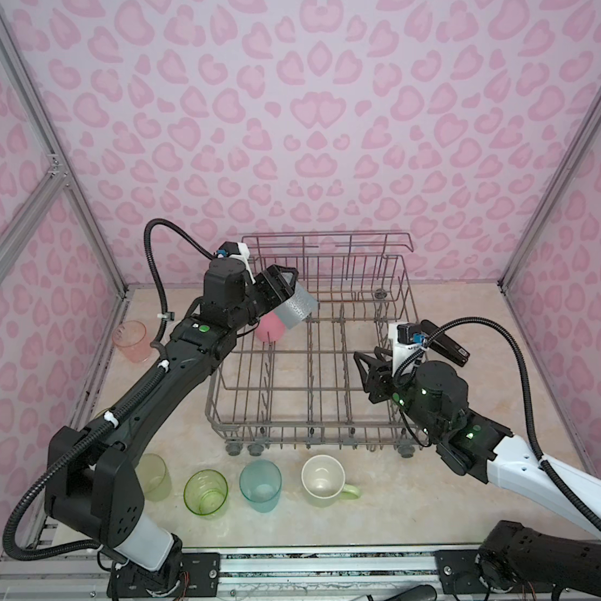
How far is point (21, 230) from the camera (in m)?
0.783
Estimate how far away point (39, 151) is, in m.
0.893
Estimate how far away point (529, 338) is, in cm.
115.4
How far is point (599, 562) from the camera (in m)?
0.513
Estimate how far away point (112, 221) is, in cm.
108.5
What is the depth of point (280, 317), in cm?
78.8
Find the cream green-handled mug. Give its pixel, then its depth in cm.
(323, 483), 84.4 cm
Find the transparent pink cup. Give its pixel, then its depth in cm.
(140, 346), 103.0 cm
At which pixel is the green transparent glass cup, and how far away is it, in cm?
(206, 493), 84.2 cm
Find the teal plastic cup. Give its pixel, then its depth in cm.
(261, 483), 85.3 cm
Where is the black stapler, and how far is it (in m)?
(451, 346), 1.037 m
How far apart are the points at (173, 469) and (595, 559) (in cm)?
74.1
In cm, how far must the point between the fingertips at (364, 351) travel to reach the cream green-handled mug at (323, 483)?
30.0
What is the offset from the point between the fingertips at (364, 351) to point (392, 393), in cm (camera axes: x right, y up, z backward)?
2.9, -6.3, 9.6
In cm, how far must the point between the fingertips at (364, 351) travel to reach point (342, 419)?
22.0
